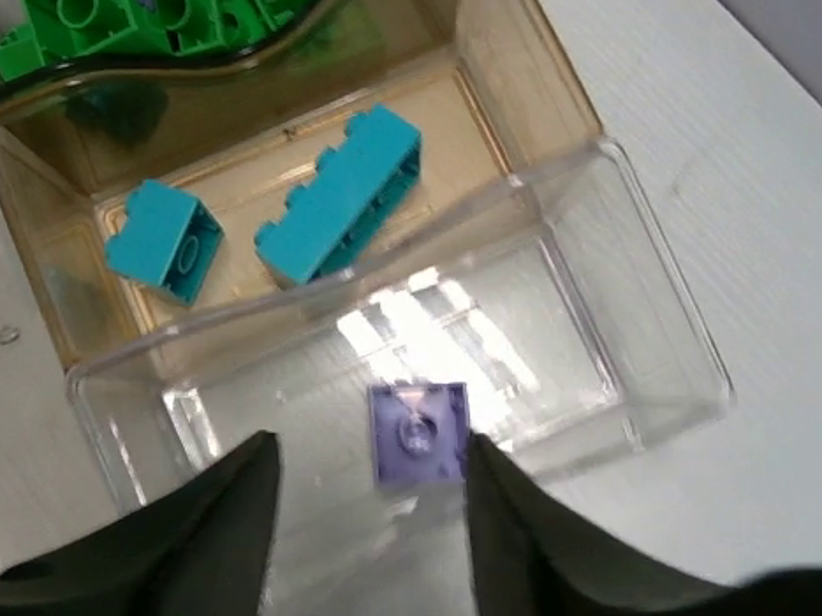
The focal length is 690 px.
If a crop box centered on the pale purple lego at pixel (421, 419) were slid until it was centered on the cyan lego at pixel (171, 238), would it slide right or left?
Left

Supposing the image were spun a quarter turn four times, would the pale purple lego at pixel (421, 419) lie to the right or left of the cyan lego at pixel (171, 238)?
Right

